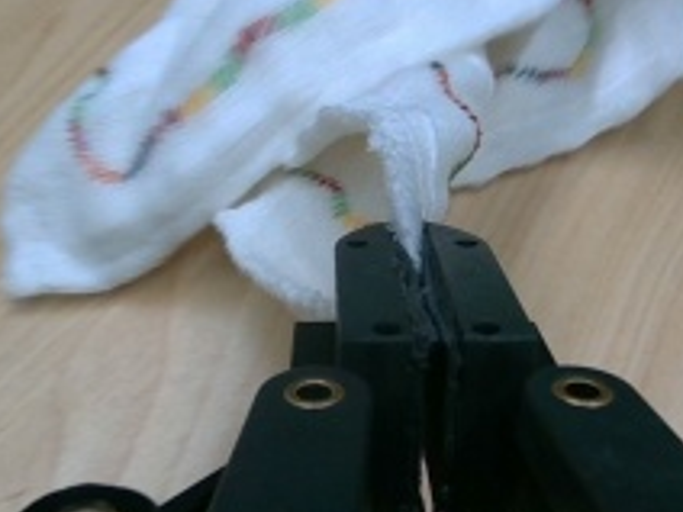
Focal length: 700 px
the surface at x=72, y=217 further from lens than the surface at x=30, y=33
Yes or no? No.
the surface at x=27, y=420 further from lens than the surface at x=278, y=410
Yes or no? Yes.
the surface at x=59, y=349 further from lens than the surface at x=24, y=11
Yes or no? No.
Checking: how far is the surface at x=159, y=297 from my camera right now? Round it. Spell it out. Eighteen centimetres.
